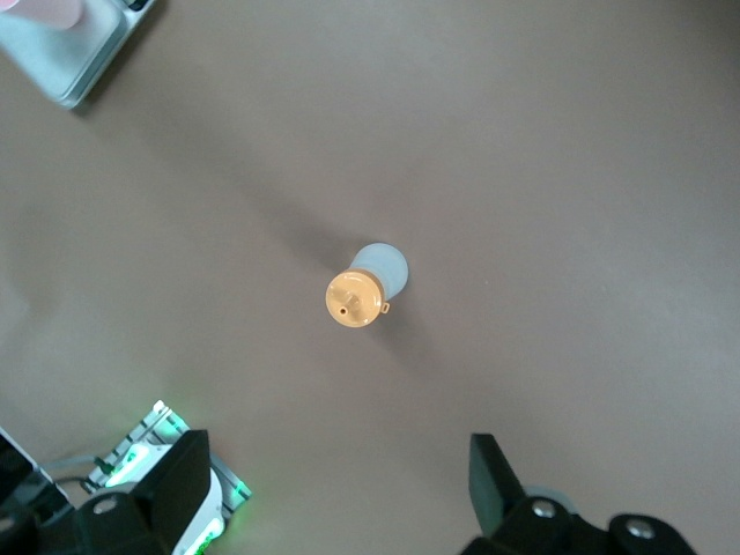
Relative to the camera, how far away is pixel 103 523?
9.9 centimetres

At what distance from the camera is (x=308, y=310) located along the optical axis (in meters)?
0.590

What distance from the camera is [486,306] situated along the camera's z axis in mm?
548

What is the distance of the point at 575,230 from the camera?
0.513 meters

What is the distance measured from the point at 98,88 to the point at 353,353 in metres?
0.482

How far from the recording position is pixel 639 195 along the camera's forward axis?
1.621 feet

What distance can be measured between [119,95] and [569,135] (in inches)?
22.09

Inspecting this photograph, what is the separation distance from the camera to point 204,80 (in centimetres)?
55.5

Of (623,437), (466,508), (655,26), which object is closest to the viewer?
(655,26)

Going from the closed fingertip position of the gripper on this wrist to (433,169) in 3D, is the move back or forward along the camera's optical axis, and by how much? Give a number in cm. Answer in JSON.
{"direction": "forward", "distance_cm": 36.4}

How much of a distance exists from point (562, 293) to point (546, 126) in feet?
0.631

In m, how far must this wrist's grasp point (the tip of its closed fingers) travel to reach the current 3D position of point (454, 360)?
0.422

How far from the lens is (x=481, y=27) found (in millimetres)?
489

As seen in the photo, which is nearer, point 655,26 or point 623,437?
point 655,26

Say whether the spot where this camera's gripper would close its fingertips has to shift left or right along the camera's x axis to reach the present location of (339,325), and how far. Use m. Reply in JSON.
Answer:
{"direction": "left", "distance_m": 0.033}

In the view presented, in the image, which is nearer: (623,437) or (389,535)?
(623,437)

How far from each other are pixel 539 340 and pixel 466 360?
0.092m

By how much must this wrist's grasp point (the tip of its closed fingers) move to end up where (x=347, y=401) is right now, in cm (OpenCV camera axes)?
(-2.4, 10.6, 44.2)

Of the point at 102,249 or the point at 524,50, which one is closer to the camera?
the point at 524,50

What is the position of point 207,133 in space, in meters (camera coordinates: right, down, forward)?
(-0.211, -0.186, 0.567)

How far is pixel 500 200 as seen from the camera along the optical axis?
52.1cm

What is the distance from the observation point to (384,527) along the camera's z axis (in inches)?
24.98

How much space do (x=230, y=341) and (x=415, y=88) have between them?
408 millimetres

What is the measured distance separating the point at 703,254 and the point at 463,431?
0.350 meters

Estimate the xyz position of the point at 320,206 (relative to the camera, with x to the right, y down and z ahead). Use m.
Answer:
(-0.065, -0.092, 0.560)

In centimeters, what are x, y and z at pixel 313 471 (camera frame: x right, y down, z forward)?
(-8.5, 27.4, 63.7)

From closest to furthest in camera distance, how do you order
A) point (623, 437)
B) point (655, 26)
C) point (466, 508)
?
point (655, 26), point (623, 437), point (466, 508)
